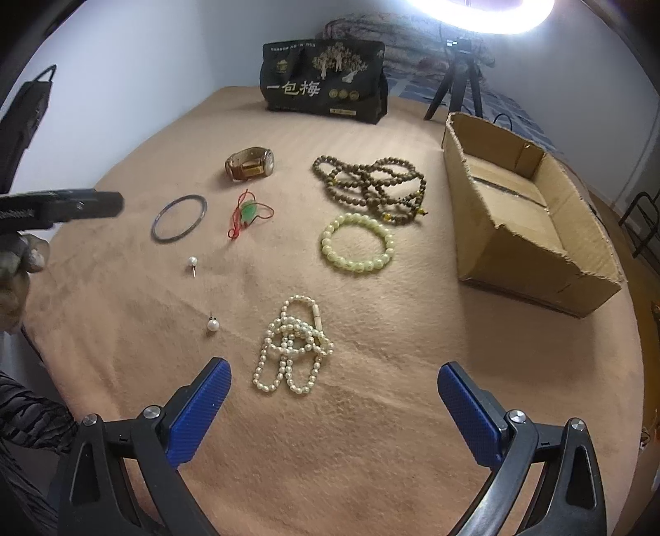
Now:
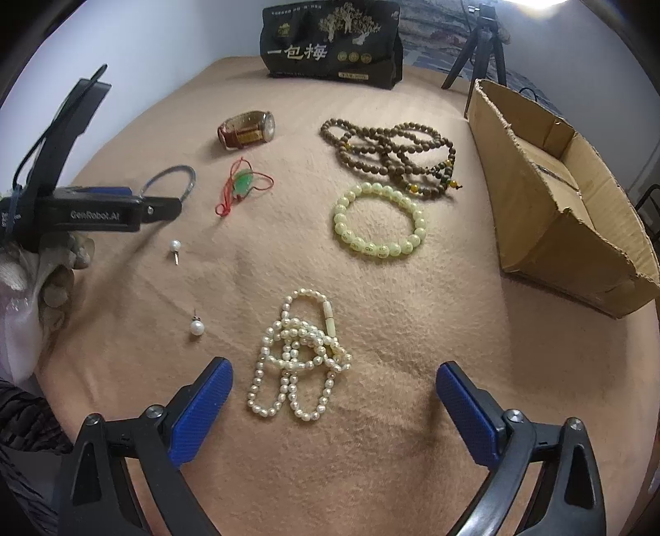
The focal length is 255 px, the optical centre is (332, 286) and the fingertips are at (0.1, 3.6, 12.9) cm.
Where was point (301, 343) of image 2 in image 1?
[295, 335]
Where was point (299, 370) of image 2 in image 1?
[294, 355]
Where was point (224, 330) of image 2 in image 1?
[235, 327]
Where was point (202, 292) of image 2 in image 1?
[216, 299]
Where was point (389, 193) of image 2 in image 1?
[366, 221]
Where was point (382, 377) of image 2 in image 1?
[357, 361]
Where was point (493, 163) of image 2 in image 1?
[455, 190]
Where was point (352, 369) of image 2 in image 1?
[334, 355]
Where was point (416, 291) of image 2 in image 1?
[385, 297]
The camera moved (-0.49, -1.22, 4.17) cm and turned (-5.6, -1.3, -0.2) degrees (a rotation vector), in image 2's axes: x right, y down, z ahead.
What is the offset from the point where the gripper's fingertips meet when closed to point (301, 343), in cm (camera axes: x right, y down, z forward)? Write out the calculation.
In image 1: (295, 335)
Lens distortion: small
With the camera's turn undone = (295, 335) rotated by (5.6, 1.3, 0.2) degrees = (301, 309)
Shift in y = 309 - 343 = -34 px
Pixels from centre = 309 - 286 = 23 px
Depth = (focal length * move down - pixels from centre * move ahead) / shift = (255 * (-1.22) - 23 * 4.17) / (-34) = (-311.1 - 95.91) / (-34) = -407.01 / (-34) = 12.0 cm
Right of the camera = (x - centre x) * depth / focal length = (301 - 332) * 12.0 / 255 = -1.5 cm
Down from the camera = (y - centre y) * depth / focal length = (343 - 286) * 12.0 / 255 = 2.7 cm
Offset = (right, down, depth) - fingertips = (-1.5, 2.7, 12.0) - (0.1, 3.6, 12.9) = (-1.6, -0.9, -0.9) cm
Would the fingertips close on that exact spot? maybe
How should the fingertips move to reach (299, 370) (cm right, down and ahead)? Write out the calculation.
In image 1: (294, 355)
Lens distortion: small
With the camera's turn undone = (294, 355) rotated by (5.6, 1.3, 0.2) degrees = (300, 329)
Shift in y = 329 - 370 = -41 px
Pixels from centre = 329 - 286 = 43 px
Depth = (focal length * move down - pixels from centre * move ahead) / shift = (255 * (-1.22) - 43 * 4.17) / (-41) = (-311.1 - 179.31) / (-41) = -490.41 / (-41) = 12.0 cm
Right of the camera ~ -1.6 cm
Down from the camera ~ 4.1 cm
Offset = (right, down, depth) - fingertips = (-1.6, 4.1, 12.0) - (0.1, 3.6, 12.9) = (-1.7, 0.5, -0.9) cm
Would the fingertips close on that exact spot? yes
